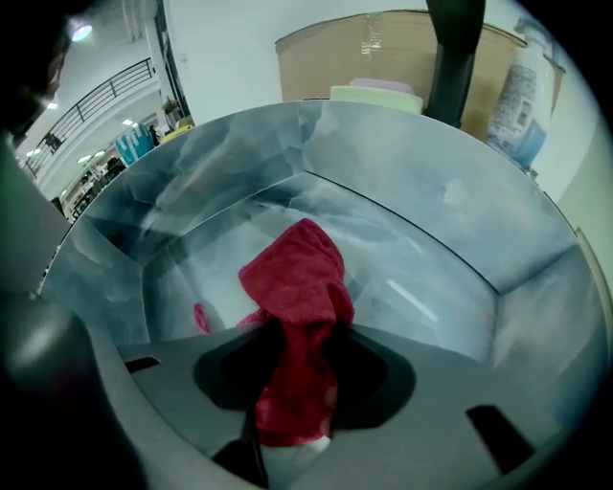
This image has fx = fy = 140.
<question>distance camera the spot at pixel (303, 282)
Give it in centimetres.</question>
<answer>10.7 centimeters.</answer>
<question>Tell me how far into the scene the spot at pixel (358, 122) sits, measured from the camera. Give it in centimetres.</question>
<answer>14.0 centimeters.</answer>
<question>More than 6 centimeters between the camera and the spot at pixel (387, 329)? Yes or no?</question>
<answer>Yes.</answer>
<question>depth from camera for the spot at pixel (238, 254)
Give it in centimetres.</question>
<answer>15.7 centimeters.</answer>
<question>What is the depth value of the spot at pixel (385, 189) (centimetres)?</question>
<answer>17.7 centimeters.</answer>
